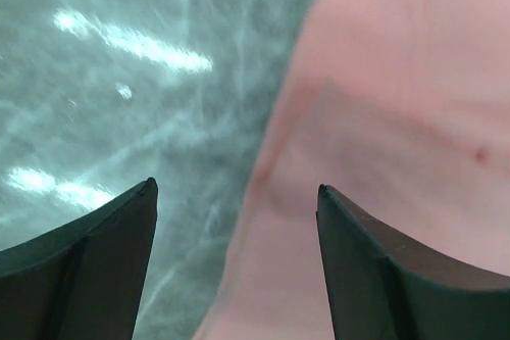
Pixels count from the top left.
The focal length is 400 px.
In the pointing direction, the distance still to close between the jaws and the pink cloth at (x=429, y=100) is 0.093 m.
